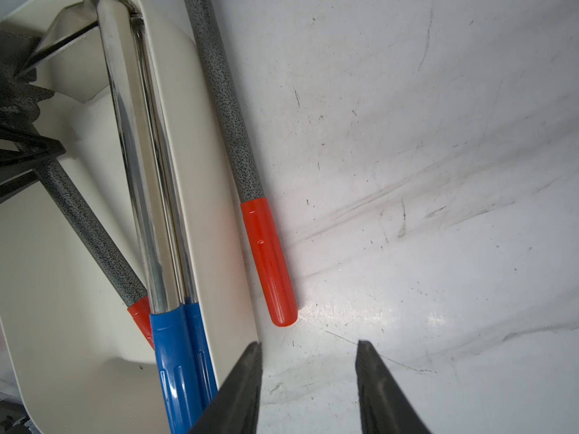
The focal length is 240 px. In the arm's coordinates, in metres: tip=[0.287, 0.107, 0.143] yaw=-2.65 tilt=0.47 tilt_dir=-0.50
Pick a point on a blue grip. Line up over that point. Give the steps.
Blue grip: at (178, 377)
Spot straight below the gripper: (350, 266)
Offset right in the image ~ -0.129 m
Offset up in the image ~ -0.078 m
Image right, in the arm's axes = (cos(yaw), sin(yaw)) = (cos(-2.65), sin(-2.65)) = (-0.882, -0.472)
Image up, in the arm's axes = (-sin(yaw), cos(yaw)) = (0.472, -0.882)
Move = offset right * image right + offset up * image up = -0.129 * (-0.882, -0.472) + (-0.078) * (0.472, -0.882) = (0.077, 0.130) m
Target = tip + move = (0.287, 0.107) + (0.077, 0.130) = (0.364, 0.237) m
Distance to move = sqrt(0.077**2 + 0.130**2) = 0.151 m
Lined up already (within 0.02 m)? 0.151 >= 0.02, so no
